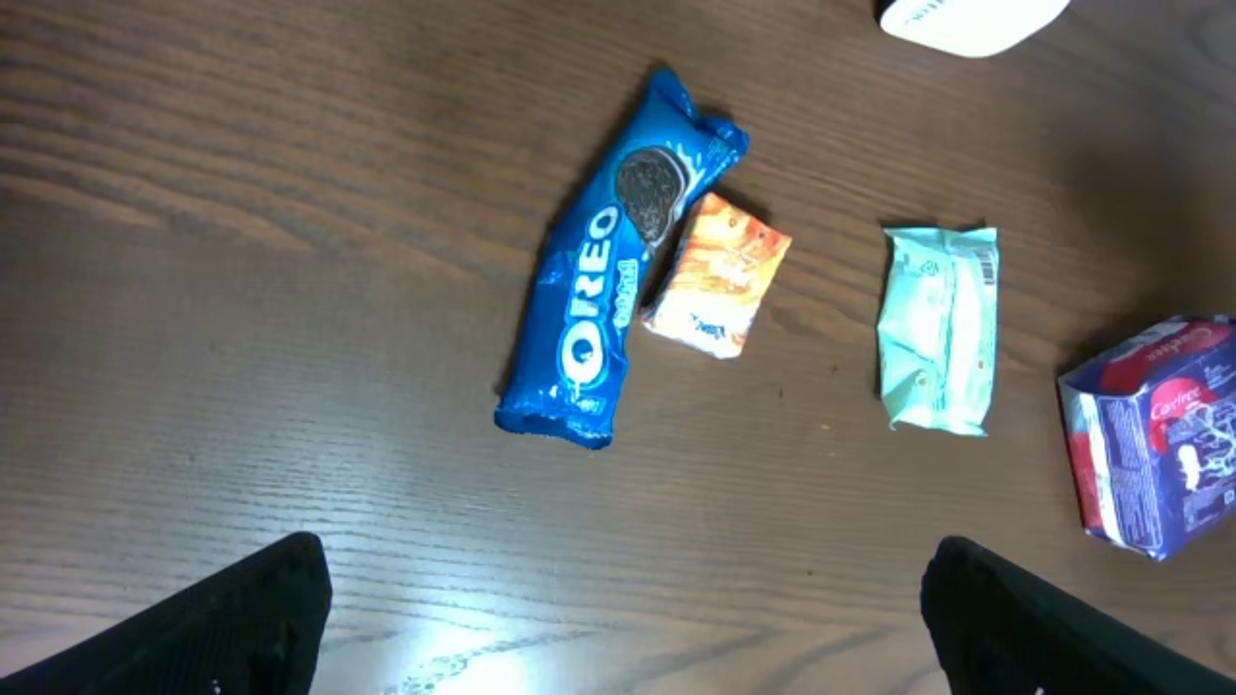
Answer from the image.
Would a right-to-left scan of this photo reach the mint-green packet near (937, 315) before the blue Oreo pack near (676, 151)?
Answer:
yes
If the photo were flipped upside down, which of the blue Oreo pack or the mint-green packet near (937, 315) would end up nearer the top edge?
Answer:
the mint-green packet
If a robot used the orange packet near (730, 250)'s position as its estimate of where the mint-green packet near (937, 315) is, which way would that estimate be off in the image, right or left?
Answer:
left
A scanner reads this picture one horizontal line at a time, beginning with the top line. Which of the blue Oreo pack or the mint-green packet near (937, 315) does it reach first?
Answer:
the blue Oreo pack
